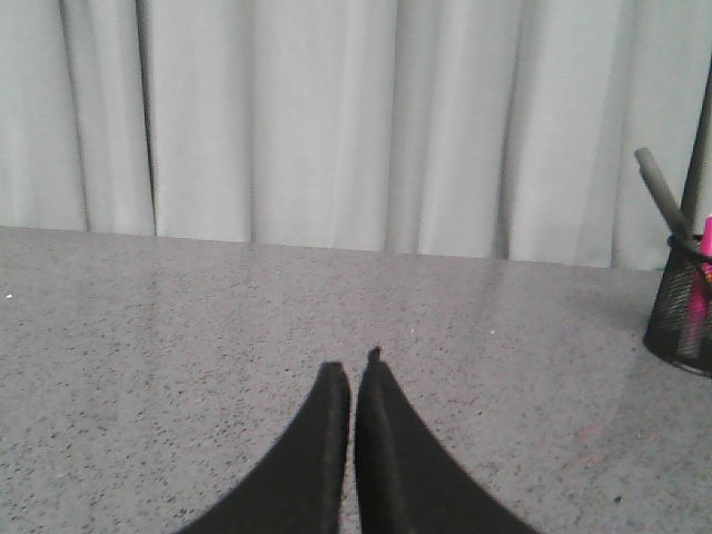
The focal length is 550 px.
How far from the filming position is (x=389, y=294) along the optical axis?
53.7 cm

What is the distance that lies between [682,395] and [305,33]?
487 millimetres

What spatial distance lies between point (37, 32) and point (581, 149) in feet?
1.93

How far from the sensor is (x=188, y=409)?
0.34 meters

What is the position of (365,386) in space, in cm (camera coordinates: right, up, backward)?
(0.2, -2.6, -10.0)

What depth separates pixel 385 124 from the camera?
60.6cm

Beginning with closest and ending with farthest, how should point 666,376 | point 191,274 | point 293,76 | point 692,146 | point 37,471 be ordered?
1. point 37,471
2. point 666,376
3. point 191,274
4. point 293,76
5. point 692,146

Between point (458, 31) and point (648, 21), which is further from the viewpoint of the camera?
point (648, 21)

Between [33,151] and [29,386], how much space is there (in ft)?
1.10

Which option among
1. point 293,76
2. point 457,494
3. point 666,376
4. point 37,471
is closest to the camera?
point 457,494

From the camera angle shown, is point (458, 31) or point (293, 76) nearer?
point (458, 31)

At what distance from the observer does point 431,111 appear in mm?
623

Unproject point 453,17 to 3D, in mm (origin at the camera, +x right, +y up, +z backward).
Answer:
(100, 236, -573)

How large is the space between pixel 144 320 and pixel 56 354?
70 millimetres

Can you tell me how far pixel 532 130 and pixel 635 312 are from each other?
229 mm

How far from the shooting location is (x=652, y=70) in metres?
0.65

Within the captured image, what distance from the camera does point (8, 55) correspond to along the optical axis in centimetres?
55.4

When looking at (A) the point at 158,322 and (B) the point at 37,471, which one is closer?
(B) the point at 37,471

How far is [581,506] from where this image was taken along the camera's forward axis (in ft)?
0.96

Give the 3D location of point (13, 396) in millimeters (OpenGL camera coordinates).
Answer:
(-208, -92, -336)

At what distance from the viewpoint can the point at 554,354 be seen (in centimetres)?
45.3

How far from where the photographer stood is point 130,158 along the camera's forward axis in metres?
0.60

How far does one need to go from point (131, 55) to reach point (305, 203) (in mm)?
238
